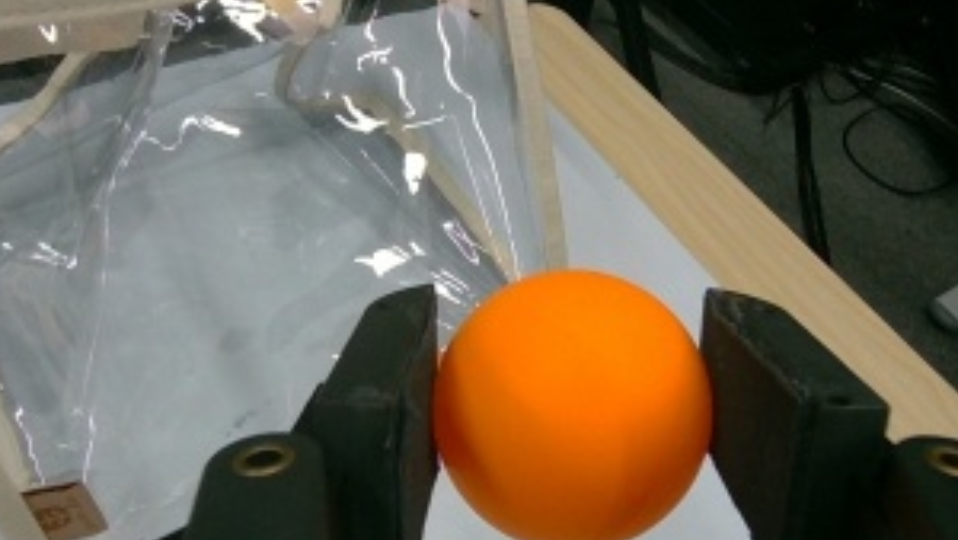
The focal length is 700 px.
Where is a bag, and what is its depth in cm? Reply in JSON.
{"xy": [193, 135], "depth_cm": 40.3}
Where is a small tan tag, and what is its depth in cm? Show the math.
Pixel: (65, 509)
Edges: (40, 523), (92, 497)
Size in the image = √((92 − 40)² + (523 − 497)²) = 58 px
Real size ≈ 1.9 cm
Depth = focal length × real size / size in the image = 700 × 1.9 / 58 = 22.9 cm
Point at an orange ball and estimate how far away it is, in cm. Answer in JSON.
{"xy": [573, 391], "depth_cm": 8.4}
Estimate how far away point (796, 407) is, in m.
0.071
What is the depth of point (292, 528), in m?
0.058
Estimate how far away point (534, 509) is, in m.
0.085
